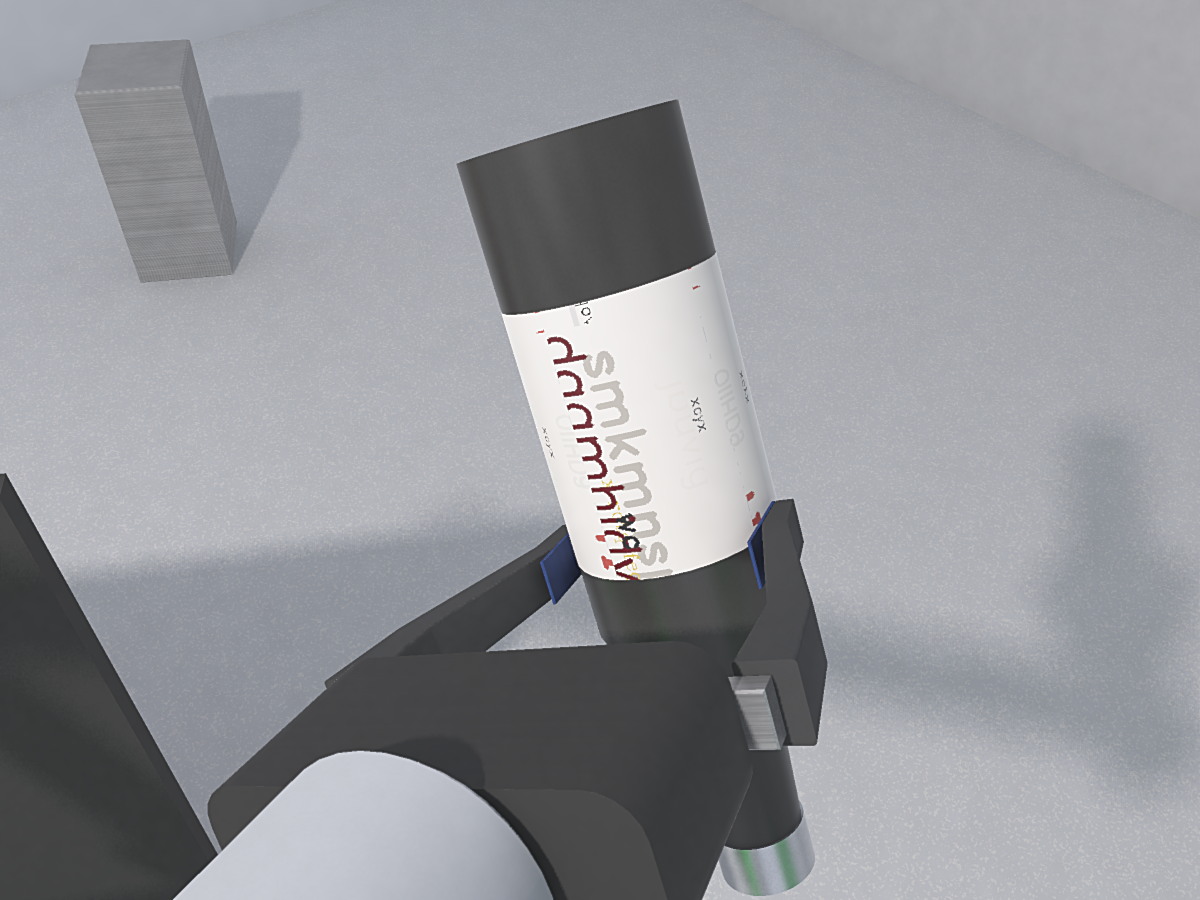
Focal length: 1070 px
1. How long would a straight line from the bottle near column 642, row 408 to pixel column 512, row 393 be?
175.9 cm
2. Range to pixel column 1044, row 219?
246.7 cm
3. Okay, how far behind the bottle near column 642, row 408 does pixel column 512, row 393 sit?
174.8 cm
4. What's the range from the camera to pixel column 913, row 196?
251.9 cm
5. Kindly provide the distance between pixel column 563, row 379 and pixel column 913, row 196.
244.1 cm
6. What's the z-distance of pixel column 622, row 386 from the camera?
26.6 cm
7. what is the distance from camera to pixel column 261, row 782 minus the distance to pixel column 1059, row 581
-154.4 cm
